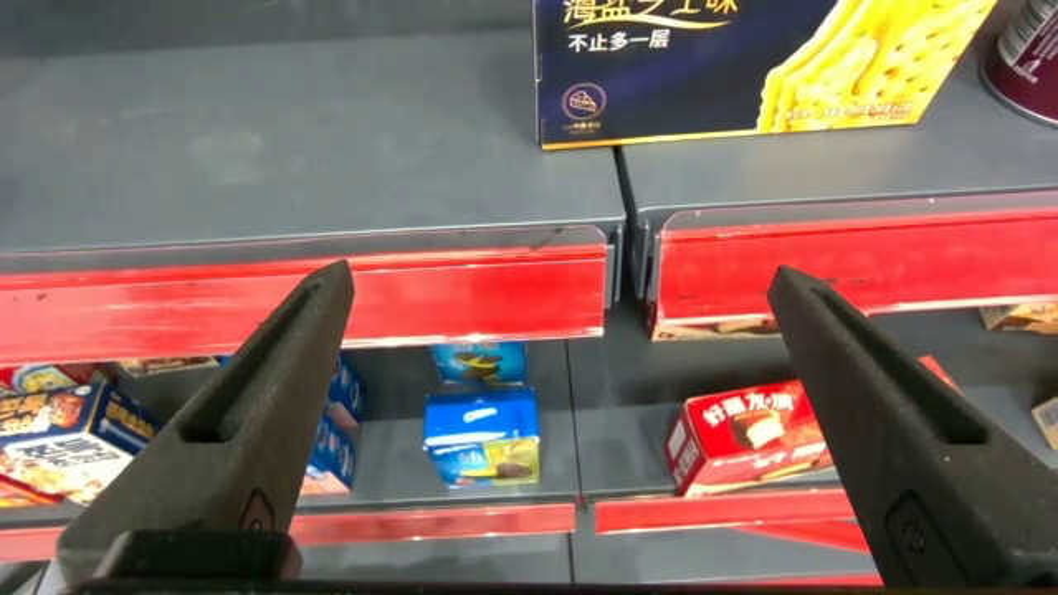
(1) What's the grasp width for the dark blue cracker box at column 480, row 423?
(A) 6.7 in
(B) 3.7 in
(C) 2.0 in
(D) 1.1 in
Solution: B
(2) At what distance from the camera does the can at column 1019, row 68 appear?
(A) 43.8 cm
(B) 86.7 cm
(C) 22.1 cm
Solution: C
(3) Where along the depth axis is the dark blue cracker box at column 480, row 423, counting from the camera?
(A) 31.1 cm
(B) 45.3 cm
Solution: B
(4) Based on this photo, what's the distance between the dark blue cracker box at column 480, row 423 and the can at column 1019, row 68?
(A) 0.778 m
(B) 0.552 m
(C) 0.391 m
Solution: C
